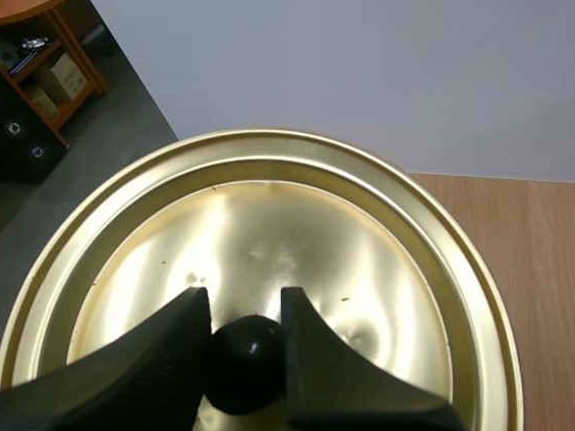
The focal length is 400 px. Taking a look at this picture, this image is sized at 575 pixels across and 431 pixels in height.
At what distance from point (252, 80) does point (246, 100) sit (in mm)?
38

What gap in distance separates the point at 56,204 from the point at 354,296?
79.88 inches

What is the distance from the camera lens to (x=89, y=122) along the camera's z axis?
220.5 centimetres

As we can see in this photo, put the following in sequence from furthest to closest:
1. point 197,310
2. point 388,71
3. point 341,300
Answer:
point 388,71 > point 341,300 > point 197,310

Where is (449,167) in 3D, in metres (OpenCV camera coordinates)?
(0.227, -0.068, 0.552)

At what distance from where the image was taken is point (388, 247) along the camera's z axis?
14.4cm

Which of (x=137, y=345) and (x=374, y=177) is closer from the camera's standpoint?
(x=137, y=345)

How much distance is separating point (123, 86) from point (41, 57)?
1.642 feet

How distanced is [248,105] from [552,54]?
0.360m

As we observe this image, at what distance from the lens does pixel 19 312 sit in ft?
0.439

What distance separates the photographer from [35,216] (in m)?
1.829

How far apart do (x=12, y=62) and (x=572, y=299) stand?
228.3 cm

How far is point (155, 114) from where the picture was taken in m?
2.109

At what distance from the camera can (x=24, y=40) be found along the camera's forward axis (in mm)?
1920

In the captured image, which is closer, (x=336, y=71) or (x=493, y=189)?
(x=336, y=71)

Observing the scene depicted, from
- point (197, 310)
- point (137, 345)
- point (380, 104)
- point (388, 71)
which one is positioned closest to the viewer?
point (137, 345)

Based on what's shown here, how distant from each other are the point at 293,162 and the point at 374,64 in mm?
347

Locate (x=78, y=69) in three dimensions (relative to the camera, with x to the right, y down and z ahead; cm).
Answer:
(-114.8, -80.5, 213.8)

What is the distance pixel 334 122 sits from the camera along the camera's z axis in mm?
539

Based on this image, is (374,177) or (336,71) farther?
(336,71)

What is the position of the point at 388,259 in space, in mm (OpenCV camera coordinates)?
(36, 16, 143)

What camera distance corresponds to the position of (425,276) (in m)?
0.139

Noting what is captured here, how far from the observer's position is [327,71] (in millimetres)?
471
